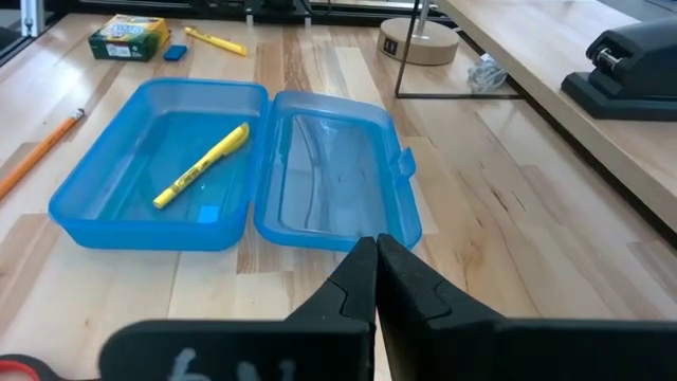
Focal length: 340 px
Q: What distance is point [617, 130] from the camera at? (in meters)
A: Its depth is about 0.177 m.
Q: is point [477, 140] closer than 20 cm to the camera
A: No.
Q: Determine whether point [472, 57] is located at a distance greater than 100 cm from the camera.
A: No.
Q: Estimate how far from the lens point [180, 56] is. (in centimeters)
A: Approximately 51.4 cm.
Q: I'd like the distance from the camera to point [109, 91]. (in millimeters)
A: 430 mm.
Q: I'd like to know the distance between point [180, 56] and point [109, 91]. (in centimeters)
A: roughly 12.4 cm
